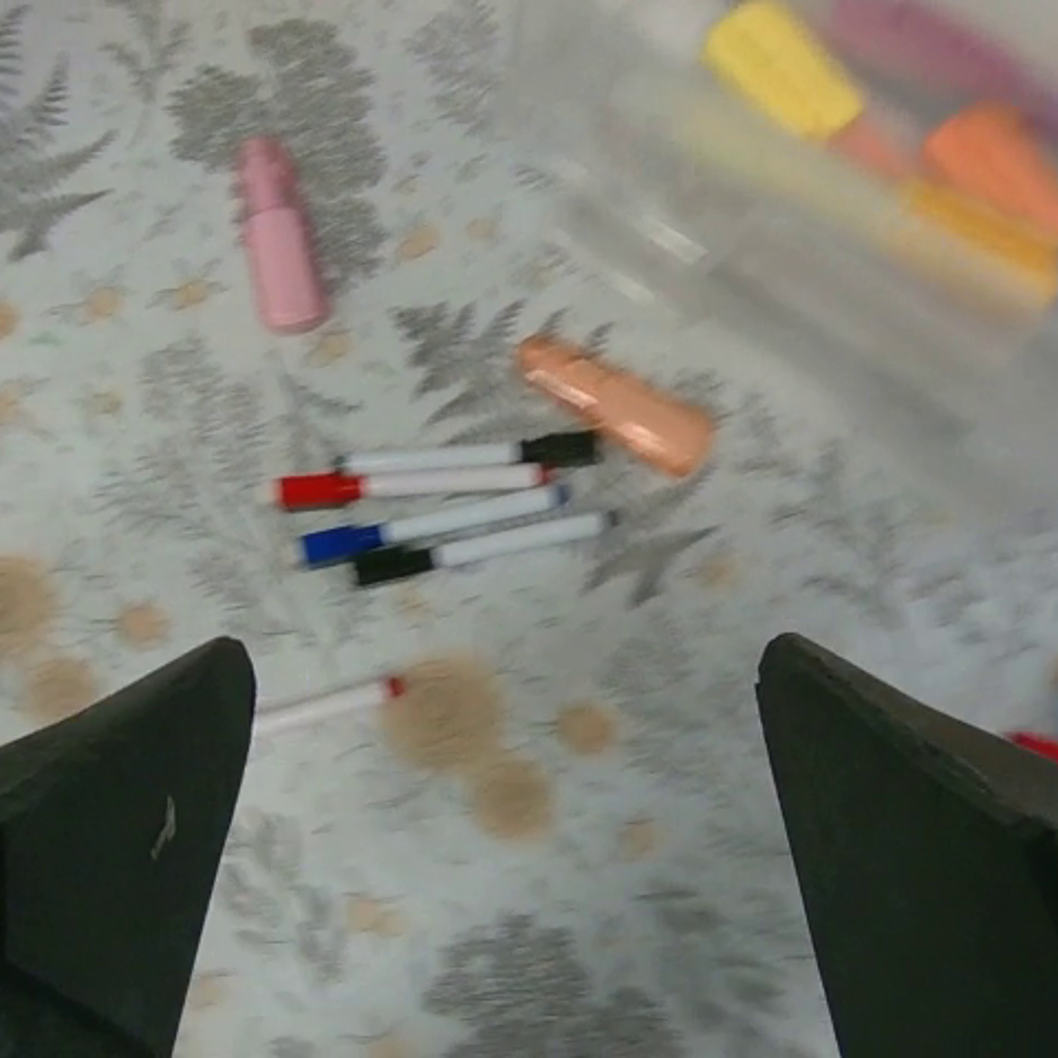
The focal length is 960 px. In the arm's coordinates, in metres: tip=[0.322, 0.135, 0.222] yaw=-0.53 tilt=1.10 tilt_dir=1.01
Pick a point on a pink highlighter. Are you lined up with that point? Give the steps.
Pink highlighter: pixel (276, 232)
Spot straight below the gripper: (475, 713)
Gap right in the picture ≈ -0.082 m
Gap up in the picture ≈ 0.189 m
Picture right, in the arm's axes = (cos(yaw), sin(yaw)) = (cos(-0.53), sin(-0.53)) = (0.863, -0.506)
Picture up, in the arm's axes = (-sin(yaw), cos(yaw)) = (0.506, 0.863)
Move = gap right × picture right + gap up × picture up = -0.082 × (0.863, -0.506) + 0.189 × (0.506, 0.863) = (0.025, 0.205) m
Goal = tip + move = (0.322, 0.135) + (0.025, 0.205) = (0.347, 0.340) m
Distance to move = √(0.025² + 0.205²) = 0.207 m
Lined up (within 0.02 m)? 0.207 ≥ 0.02, so no
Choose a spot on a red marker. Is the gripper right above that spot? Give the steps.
Red marker: pixel (309, 490)
Spot straight below the gripper: (475, 713)
Gap right in the picture ≈ -0.064 m
Gap up in the picture ≈ 0.083 m
Picture right, in the arm's axes = (cos(yaw), sin(yaw)) = (cos(-0.53), sin(-0.53)) = (0.863, -0.506)
Picture up, in the arm's axes = (-sin(yaw), cos(yaw)) = (0.506, 0.863)
Move = gap right × picture right + gap up × picture up = -0.064 × (0.863, -0.506) + 0.083 × (0.506, 0.863) = (-0.013, 0.104) m
Goal = tip + move = (0.322, 0.135) + (-0.013, 0.104) = (0.309, 0.239) m
Distance to move = √((-0.013)² + 0.104²) = 0.105 m
Lined up (within 0.02 m)? 0.105 ≥ 0.02, so no
